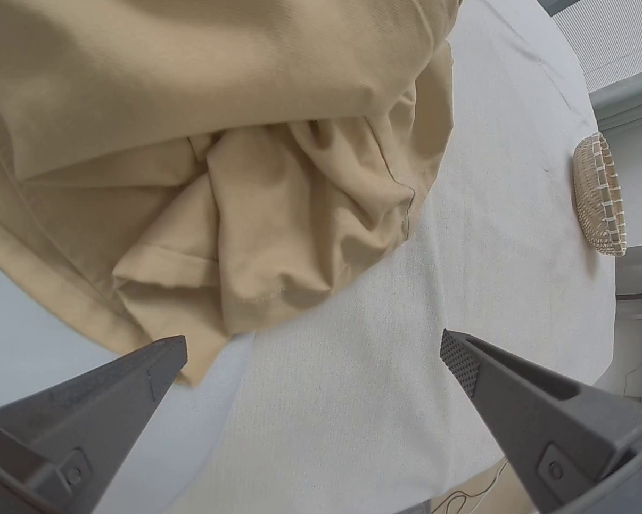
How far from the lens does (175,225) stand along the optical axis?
0.098 metres

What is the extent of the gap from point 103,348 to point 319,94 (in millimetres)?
138

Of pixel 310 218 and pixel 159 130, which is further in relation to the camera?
pixel 310 218

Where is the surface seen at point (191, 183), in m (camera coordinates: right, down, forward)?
(-0.053, -0.029, 0.104)

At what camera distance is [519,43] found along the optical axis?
15.04 inches

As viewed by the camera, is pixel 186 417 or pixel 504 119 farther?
pixel 504 119

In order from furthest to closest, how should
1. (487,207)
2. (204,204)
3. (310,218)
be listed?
(487,207) > (310,218) > (204,204)

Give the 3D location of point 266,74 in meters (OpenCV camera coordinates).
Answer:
(-0.013, -0.043, 0.056)

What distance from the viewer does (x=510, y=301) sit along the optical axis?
30.5cm

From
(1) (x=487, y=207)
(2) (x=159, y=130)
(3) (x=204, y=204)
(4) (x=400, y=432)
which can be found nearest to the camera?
(2) (x=159, y=130)

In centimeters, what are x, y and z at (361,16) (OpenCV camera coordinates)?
(1.2, -6.4, 5.6)

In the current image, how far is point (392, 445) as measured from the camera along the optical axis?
0.721 ft

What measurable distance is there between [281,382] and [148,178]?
5.61 inches

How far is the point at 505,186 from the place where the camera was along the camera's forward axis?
0.304 metres

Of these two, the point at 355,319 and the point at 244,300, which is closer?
the point at 244,300

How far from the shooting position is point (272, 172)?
109 mm

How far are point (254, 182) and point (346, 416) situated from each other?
0.592 ft

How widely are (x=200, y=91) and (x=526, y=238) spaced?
413 millimetres

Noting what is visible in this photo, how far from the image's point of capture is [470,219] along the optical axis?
266 mm

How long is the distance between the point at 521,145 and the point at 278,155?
1.338 feet

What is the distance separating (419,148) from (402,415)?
0.217 metres

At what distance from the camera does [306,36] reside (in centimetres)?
5.3

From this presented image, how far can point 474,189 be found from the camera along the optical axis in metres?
0.271
